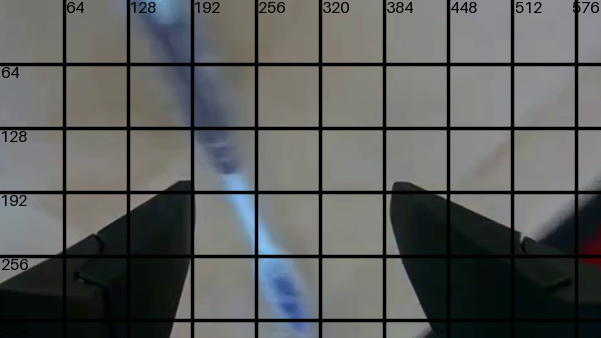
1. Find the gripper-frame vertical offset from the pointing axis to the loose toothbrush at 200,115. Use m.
up 0.012
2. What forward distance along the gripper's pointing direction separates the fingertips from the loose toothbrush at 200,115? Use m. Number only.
0.036
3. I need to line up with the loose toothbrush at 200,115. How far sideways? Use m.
left 0.028
